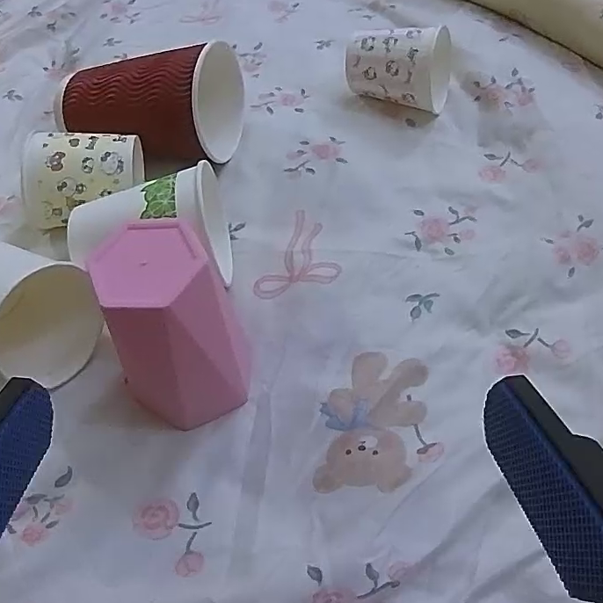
If a sonar at the camera pinged, whose echo would come back last, the red cup at (184, 98) or the pink cup at (179, 337)?
The red cup

Would the red cup at (184, 98) sit on the left once the photo is rotated through 180 degrees?
No

To slide the pink cup at (179, 337) to the nearest side edge of the photo, which way should it move, right or left?
Left

